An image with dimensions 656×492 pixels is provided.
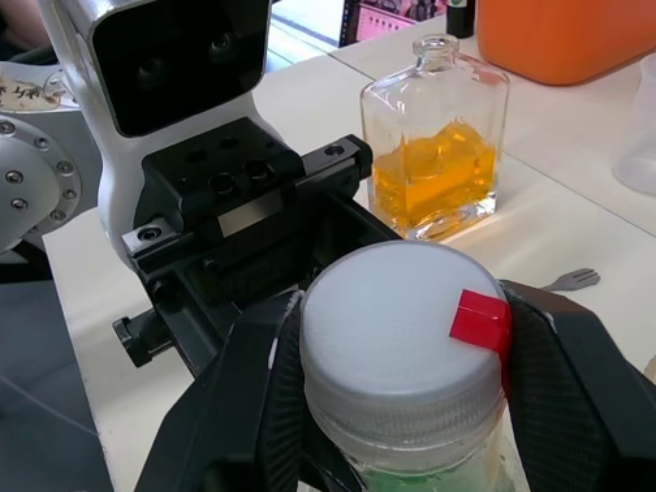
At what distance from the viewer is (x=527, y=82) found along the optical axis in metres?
0.58

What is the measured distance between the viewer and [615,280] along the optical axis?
0.34m

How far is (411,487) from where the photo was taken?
9.4cm

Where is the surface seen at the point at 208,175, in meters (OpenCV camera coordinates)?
(-0.031, -0.019, 0.136)

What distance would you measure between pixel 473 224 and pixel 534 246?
1.98 inches

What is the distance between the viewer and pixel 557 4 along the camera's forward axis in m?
0.51

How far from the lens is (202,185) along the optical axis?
13.4cm

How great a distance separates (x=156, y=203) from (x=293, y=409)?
8.6cm

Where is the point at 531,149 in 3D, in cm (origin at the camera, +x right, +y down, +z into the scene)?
(19.3, -9.2, 47.8)

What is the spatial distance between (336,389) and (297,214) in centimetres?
7.8

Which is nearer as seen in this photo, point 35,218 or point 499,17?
point 35,218

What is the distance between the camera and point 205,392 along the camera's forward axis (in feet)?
0.22

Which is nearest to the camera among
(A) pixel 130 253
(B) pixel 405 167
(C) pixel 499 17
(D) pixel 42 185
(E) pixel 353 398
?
(E) pixel 353 398

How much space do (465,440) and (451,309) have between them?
2.2 centimetres

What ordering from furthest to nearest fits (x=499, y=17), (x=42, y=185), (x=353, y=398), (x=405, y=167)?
(x=499, y=17) > (x=405, y=167) > (x=42, y=185) > (x=353, y=398)

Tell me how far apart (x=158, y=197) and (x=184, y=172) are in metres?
0.01

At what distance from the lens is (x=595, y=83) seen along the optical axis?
22.27 inches

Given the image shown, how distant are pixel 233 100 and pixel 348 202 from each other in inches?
1.70

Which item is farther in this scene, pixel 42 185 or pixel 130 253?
pixel 42 185

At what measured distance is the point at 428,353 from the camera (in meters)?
0.08

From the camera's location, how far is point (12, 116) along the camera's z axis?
18.9 cm

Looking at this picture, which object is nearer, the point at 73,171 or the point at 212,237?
the point at 212,237

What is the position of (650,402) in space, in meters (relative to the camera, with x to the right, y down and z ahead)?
(0.039, 0.019, 0.060)
